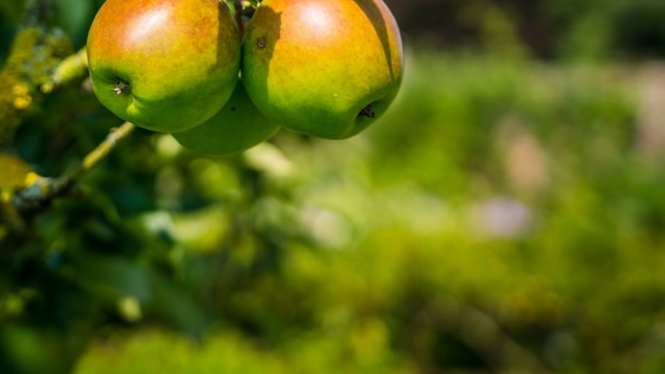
From where this photo was taken, how far away is the pair of apple at (252, 73)? Answer: 44.0 centimetres
